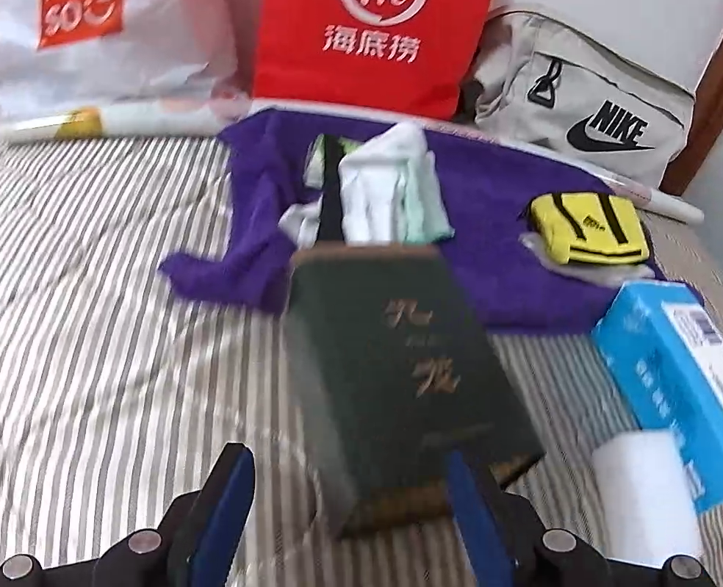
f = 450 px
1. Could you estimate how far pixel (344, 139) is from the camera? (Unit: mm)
364mm
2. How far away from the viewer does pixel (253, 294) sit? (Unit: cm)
23.5cm
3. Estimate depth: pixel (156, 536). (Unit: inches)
2.8in
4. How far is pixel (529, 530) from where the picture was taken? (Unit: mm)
76mm
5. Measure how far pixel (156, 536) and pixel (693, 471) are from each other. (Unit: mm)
279mm
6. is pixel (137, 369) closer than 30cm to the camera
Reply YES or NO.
YES
